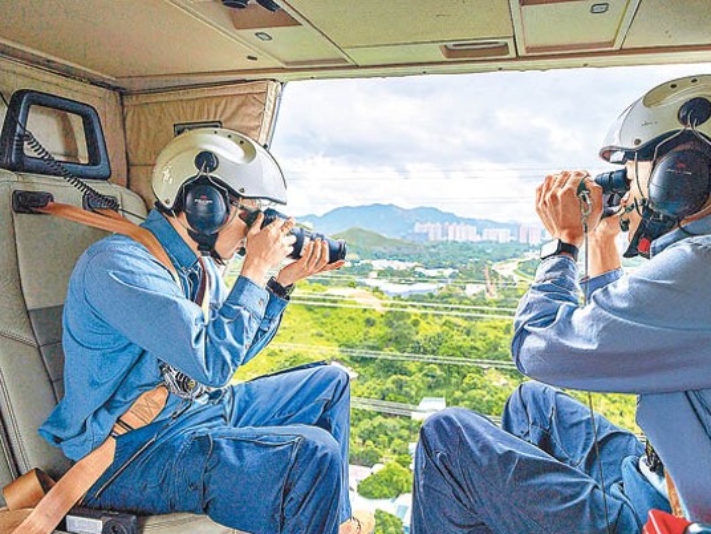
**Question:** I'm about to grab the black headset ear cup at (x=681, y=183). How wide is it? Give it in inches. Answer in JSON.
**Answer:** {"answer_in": 3.6}

